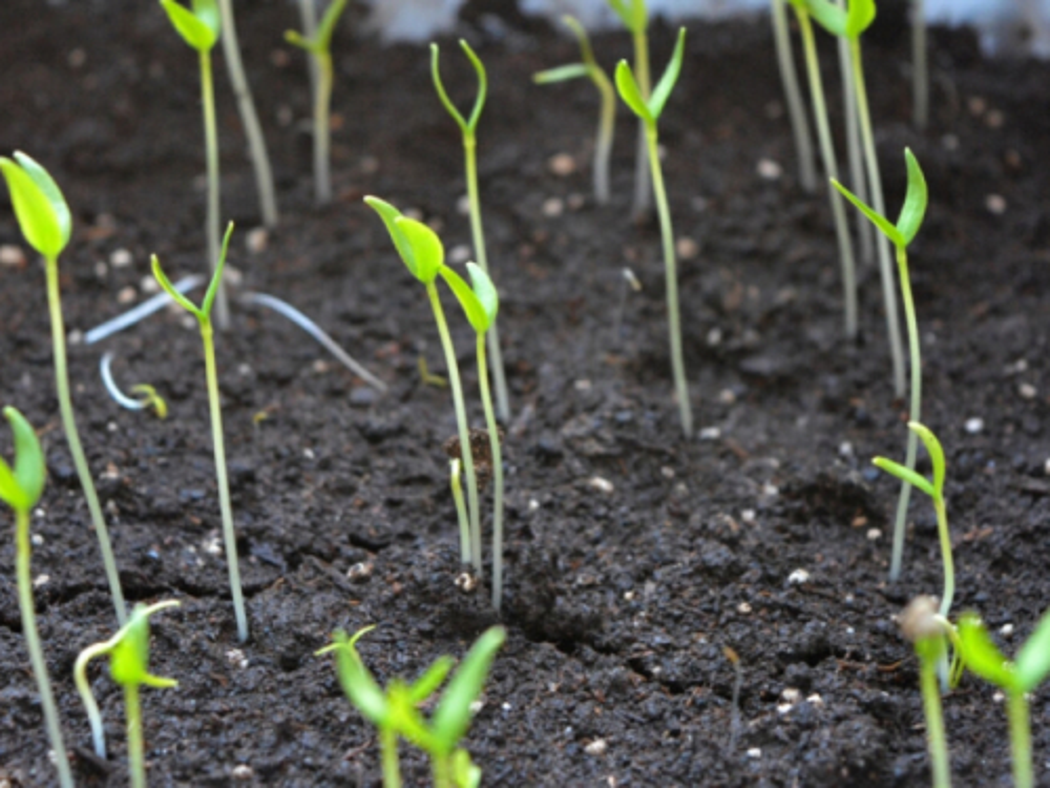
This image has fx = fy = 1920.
Query: At what distance from the camera does pixel <717, 530> appear?
Result: 26.5 cm
Query: depth of the pale green stem located at <76, 440>
Result: 23.1 cm
Query: Compute the norm of the vector from pixel <973, 274> to the pale green stem located at <76, 440>.
Result: 15.5 cm
Query: Between the green leaf located at <465, 690> and the green seedling sprout located at <912, 328>, which is further from where the shot was taken?
Result: The green seedling sprout
Query: Depth reading at pixel <572, 618>?
Result: 25.3 cm
Query: need distance the green leaf located at <465, 690> to pixel <670, 660>
Result: 6.4 cm
Query: If you measured from the camera, would pixel <973, 274> or pixel <670, 660> be closer?
Result: Pixel <670, 660>
